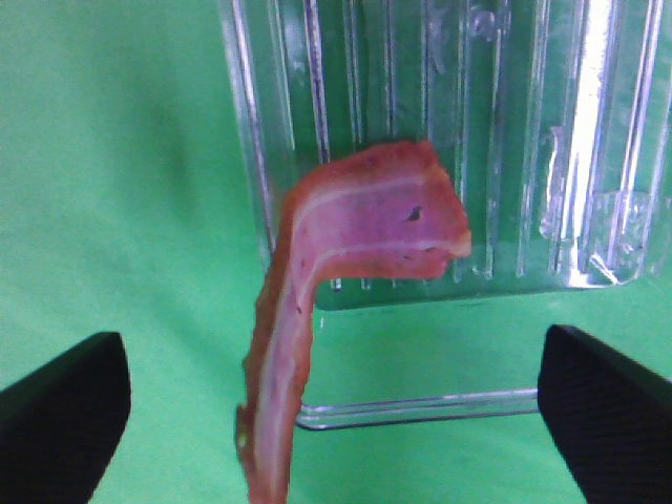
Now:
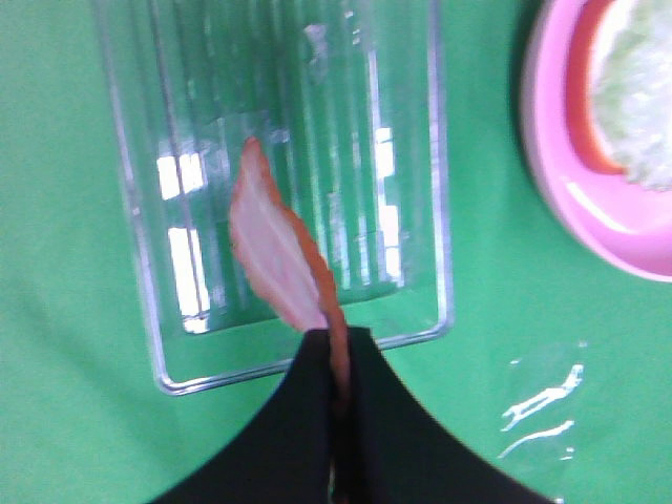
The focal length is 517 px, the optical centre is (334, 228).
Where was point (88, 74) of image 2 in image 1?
out of view
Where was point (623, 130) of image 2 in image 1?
out of view
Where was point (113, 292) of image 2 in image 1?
[222, 248]
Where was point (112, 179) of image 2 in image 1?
[223, 85]
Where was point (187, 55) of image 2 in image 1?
out of view
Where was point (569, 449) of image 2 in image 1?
out of view
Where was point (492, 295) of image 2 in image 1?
out of view
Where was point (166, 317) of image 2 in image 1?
hidden
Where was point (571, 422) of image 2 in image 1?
out of view
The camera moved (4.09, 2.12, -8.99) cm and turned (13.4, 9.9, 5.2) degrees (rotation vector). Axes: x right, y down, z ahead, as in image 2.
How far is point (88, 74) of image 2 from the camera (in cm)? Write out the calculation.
Match in image 1: out of view, so can't triangulate
Estimated depth: about 23.4 cm
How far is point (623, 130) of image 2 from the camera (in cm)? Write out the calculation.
Match in image 1: out of view, so can't triangulate
Estimated depth: about 26.7 cm
